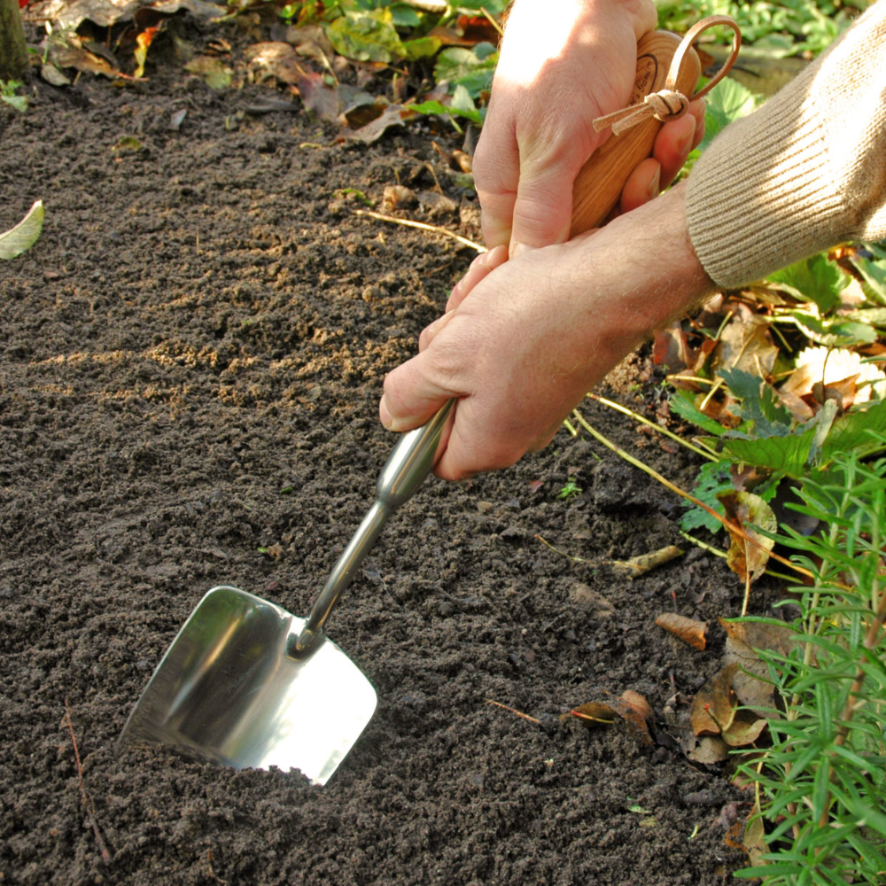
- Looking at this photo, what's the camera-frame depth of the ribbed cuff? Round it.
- ~47 centimetres
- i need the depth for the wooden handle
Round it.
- ~52 centimetres
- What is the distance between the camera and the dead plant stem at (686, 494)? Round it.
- ~61 centimetres
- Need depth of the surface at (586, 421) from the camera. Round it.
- ~69 centimetres
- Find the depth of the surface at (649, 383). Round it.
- ~72 centimetres
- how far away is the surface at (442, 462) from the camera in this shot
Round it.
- ~53 centimetres
